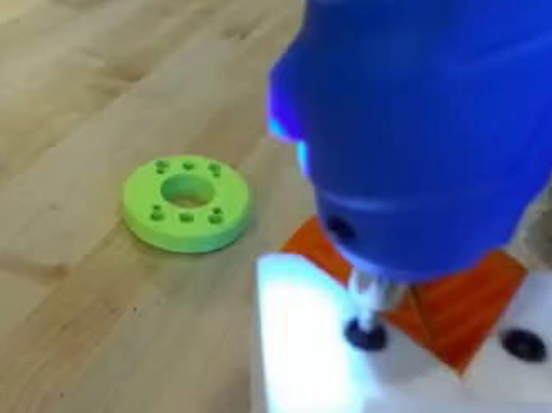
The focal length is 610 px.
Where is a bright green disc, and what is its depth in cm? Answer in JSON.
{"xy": [184, 191], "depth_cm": 43.8}
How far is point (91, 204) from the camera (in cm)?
43.1
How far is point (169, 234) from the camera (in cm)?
38.7
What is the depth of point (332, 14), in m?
0.093
